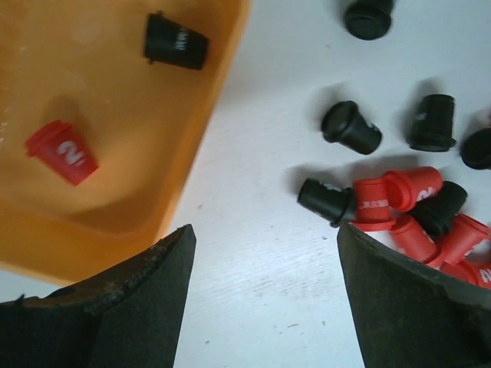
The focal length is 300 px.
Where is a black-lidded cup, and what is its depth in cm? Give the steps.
Pixel: (173, 44)
Endpoints: (145, 36), (207, 45)
Size in pixels = sqrt((207 - 145)^2 + (45 - 36)^2) = 63 px
Physical size: about 4.2 cm
Depth = focal length * physical size / size in pixels = 300 * 4.2 / 63 = 20.0 cm
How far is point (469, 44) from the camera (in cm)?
25.2
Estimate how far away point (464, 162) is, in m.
0.26
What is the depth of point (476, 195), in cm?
28.0
